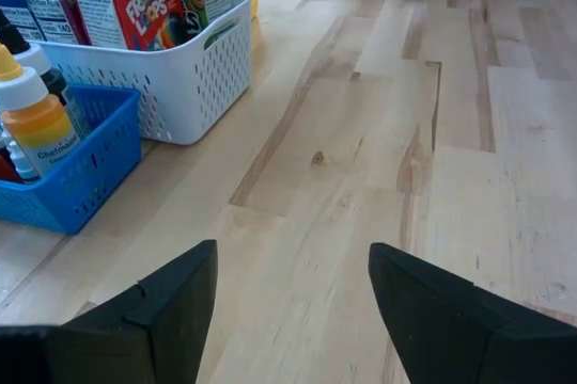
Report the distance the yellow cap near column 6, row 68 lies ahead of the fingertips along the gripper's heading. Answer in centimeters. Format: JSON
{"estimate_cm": 10.5}
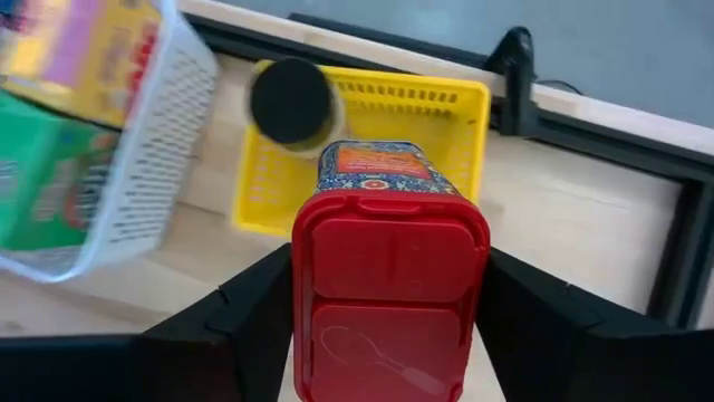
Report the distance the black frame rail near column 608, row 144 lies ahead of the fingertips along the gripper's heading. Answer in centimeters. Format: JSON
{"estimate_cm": 15.5}
